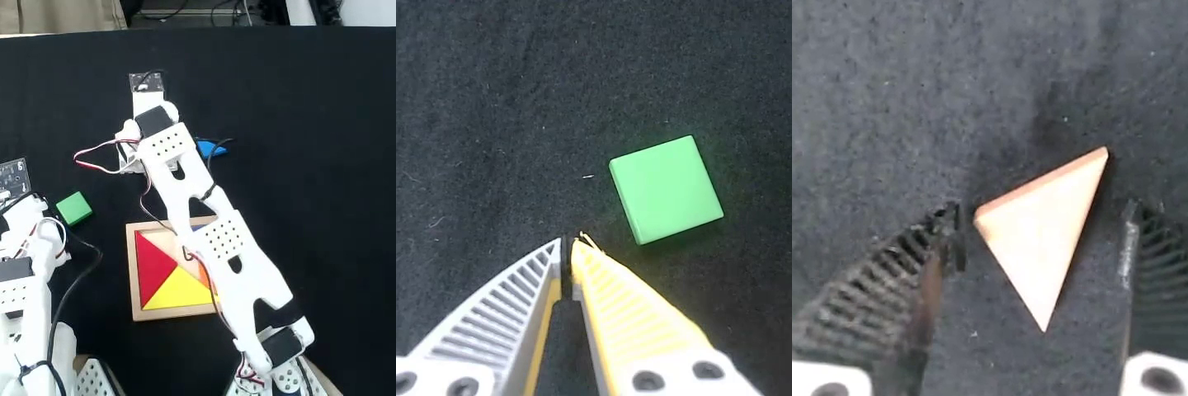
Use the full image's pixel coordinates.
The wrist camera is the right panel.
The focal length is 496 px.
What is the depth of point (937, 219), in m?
0.12
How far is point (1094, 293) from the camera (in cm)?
13.3
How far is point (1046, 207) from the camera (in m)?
0.12
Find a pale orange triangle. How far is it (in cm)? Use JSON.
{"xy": [1042, 221], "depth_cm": 12.3}
